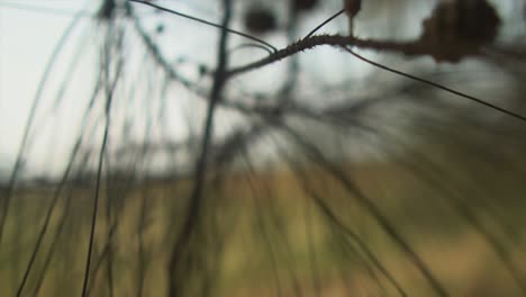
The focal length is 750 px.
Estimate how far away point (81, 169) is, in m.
0.258
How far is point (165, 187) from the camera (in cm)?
29.8
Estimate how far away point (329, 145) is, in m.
0.348
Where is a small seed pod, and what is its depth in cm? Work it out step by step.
Pixel: (260, 20)
Endpoints: (245, 16), (275, 25)
Apparent size = √((275 - 245)² + (25 - 16)²) = 31 px
True size ≈ 1.4 cm
Depth = focal length × true size / apparent size = 750 × 1.4 / 31 = 33.9 cm
